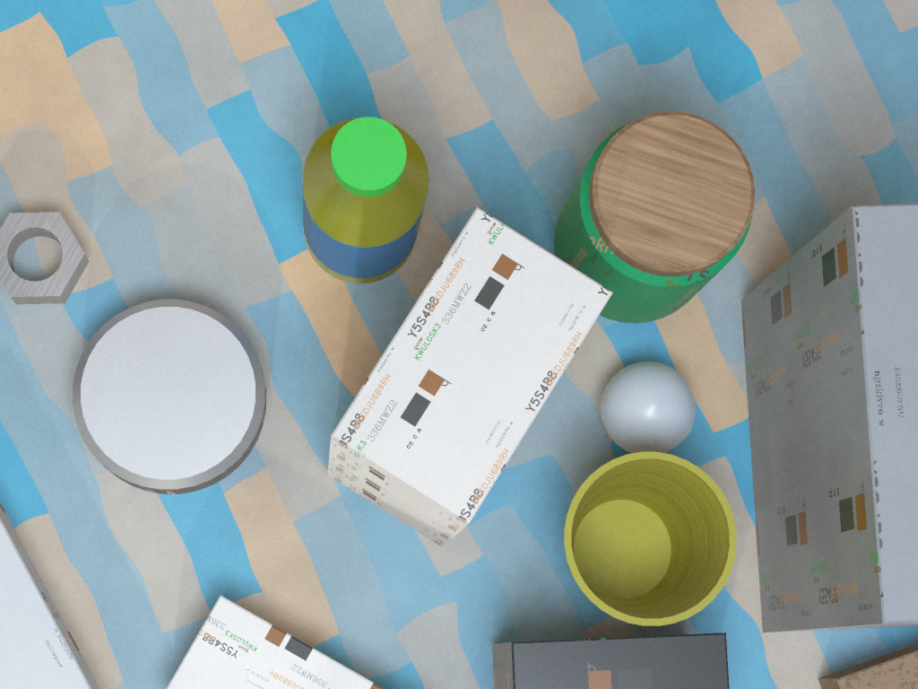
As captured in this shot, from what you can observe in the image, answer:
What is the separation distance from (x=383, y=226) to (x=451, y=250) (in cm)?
6.9

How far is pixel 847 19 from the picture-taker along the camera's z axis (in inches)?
40.87

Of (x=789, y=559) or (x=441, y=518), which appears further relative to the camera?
(x=789, y=559)

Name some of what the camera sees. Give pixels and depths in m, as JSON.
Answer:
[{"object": "box", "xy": [463, 379], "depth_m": 0.827}, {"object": "cup", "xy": [650, 538], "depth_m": 0.991}]

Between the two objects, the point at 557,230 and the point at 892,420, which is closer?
the point at 892,420

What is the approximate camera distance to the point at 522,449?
99.7 cm

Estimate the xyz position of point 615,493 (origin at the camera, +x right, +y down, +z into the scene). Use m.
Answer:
(0.071, 0.067, 0.977)

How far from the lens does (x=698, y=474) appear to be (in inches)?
35.93

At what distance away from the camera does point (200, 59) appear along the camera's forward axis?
1.013m

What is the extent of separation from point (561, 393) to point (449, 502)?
0.633 feet

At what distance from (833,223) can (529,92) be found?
0.229 m

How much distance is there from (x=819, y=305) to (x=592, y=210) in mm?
104

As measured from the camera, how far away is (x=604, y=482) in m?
0.935

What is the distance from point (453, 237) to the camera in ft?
3.311

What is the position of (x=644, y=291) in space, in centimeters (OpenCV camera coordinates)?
(7.9, -2.3, 92.2)

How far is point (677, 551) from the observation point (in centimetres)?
98.1

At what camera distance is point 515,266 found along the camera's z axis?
835mm

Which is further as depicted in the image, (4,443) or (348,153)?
(4,443)
